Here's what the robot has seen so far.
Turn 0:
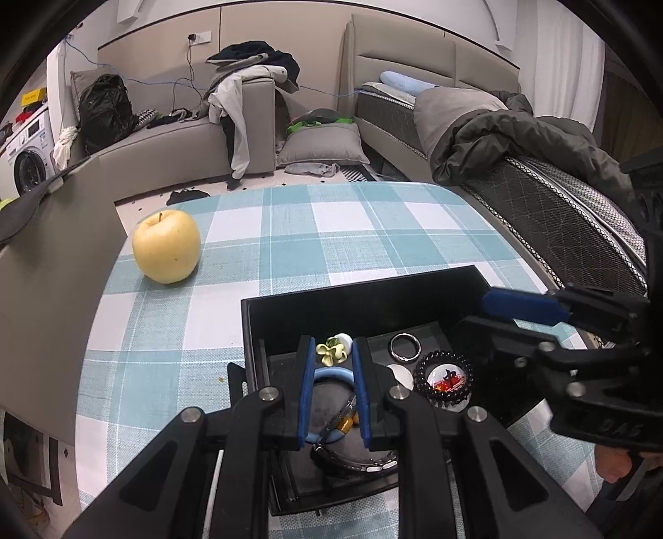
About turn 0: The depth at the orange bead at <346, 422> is 15 cm.
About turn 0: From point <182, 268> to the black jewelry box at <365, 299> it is 18 cm.
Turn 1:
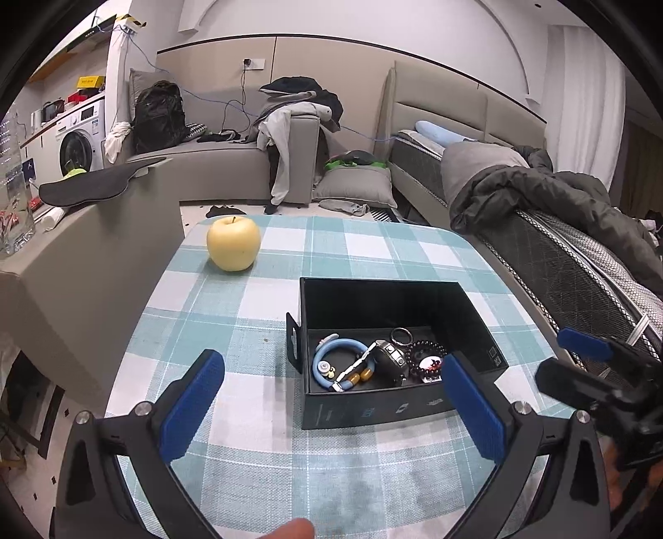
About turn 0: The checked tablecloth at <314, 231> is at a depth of 31 cm.
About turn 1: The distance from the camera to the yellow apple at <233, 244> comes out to 30 cm.
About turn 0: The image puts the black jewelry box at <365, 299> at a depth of 17 cm.
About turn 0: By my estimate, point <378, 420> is 7 cm from the camera.
